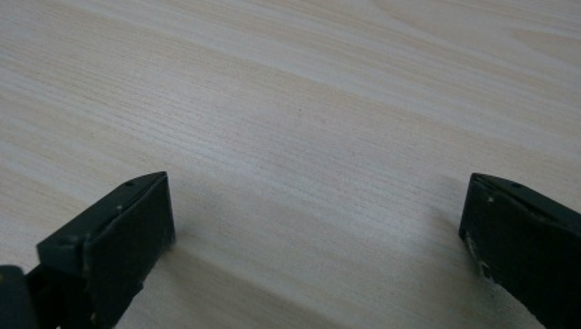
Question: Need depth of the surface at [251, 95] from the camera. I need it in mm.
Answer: The camera is 124 mm from the surface at [251, 95].

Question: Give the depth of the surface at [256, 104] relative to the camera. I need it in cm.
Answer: That's 12.2 cm.

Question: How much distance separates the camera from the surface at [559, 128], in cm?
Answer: I'd estimate 11.7 cm.

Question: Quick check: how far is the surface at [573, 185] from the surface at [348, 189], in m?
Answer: It comes to 0.081 m.

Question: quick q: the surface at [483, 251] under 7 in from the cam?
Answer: Yes.

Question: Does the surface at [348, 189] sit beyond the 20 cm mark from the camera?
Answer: No.

